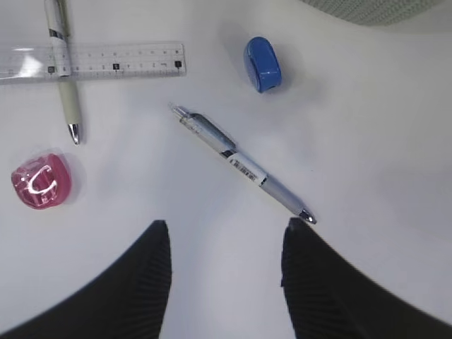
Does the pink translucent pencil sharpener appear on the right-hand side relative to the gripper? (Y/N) N
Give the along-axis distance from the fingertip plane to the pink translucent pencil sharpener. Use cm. 14.2
